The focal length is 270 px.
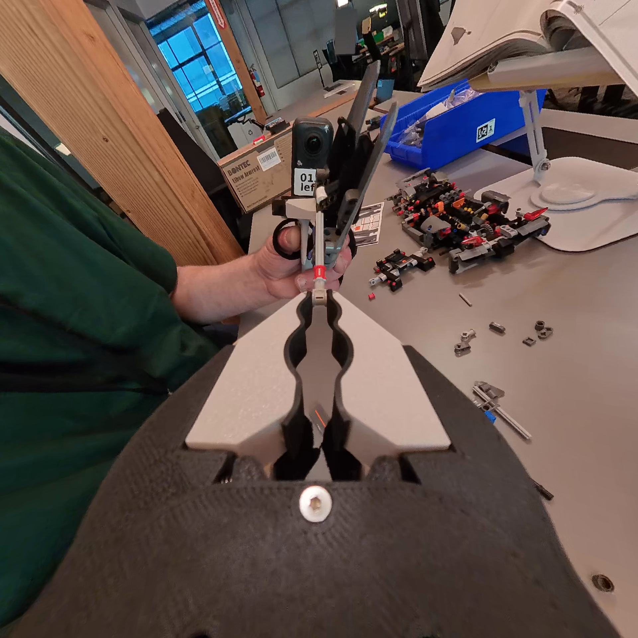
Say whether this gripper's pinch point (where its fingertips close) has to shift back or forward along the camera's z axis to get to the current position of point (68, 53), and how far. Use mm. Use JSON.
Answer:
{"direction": "forward", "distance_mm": 379}

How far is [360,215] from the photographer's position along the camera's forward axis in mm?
585

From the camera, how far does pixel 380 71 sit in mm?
3637

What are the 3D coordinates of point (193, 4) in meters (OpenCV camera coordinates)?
(-2.102, -5.276, 4.485)

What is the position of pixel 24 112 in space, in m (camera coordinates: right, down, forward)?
(-1.835, -1.284, 1.667)

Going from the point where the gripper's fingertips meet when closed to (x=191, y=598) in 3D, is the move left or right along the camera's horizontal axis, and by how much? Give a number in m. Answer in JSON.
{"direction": "left", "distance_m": 0.019}

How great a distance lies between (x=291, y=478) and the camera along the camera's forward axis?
0.253m

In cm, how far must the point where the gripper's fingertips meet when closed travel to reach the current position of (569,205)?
43.0

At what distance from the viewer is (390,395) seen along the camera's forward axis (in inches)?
3.00

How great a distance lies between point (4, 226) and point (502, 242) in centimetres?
51.8

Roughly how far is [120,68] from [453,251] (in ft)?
2.889

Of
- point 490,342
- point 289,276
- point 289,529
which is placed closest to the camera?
point 289,529

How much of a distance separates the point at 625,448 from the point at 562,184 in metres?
0.384

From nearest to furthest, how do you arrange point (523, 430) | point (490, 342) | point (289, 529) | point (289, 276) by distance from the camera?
point (289, 529)
point (523, 430)
point (490, 342)
point (289, 276)

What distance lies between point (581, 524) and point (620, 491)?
36 millimetres

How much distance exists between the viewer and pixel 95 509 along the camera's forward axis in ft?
0.170

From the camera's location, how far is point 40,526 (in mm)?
196

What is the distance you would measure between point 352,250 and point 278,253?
8.1 centimetres

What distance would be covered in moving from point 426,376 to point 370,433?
0.092 ft

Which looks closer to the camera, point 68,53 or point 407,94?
point 68,53

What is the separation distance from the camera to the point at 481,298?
32.8 cm

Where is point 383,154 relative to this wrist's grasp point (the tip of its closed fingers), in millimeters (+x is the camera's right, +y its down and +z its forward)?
(191, -471, 637)

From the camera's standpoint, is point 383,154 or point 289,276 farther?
point 383,154

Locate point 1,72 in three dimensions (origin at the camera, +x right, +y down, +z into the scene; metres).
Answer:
(-0.638, -0.495, 0.538)

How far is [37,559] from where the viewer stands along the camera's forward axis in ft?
0.622

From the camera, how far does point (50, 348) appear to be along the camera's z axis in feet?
0.828
